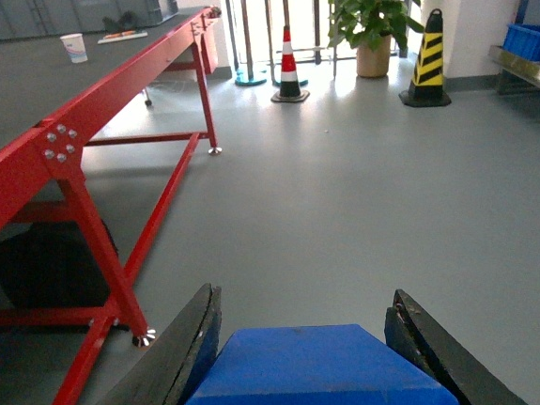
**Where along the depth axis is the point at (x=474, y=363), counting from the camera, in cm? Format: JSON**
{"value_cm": 7}

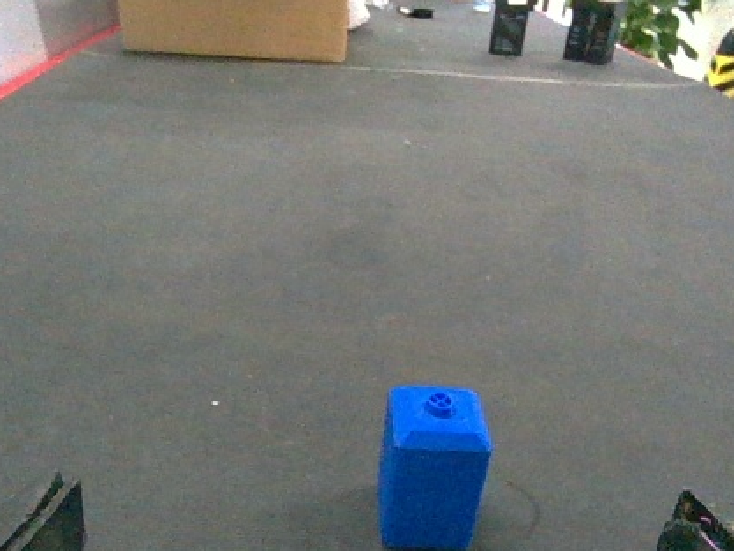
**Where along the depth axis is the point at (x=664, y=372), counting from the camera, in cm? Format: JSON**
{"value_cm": 52}

